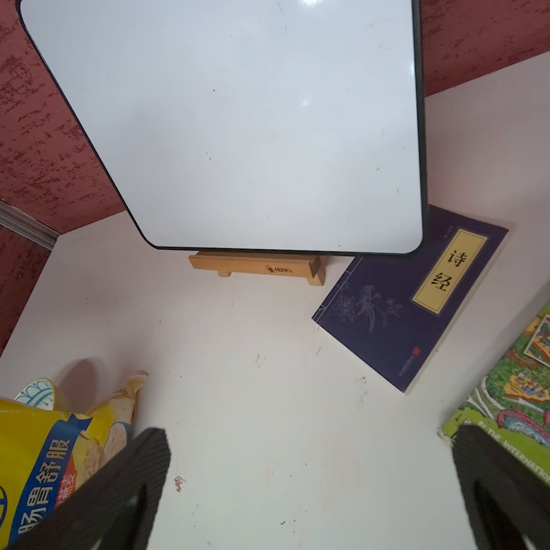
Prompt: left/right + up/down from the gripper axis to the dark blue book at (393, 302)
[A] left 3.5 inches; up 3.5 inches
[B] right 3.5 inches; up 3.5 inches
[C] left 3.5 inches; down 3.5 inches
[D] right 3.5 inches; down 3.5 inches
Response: [D]

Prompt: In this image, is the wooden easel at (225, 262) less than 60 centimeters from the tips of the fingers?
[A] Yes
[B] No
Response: [A]

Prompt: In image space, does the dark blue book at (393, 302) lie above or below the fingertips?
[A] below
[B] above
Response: [B]

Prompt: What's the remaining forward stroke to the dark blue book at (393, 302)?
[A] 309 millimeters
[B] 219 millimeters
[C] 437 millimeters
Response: [B]

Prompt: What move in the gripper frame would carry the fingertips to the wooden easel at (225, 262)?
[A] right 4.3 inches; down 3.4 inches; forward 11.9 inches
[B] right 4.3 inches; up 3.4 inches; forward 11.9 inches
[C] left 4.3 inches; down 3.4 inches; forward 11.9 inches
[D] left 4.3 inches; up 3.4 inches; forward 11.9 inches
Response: [C]

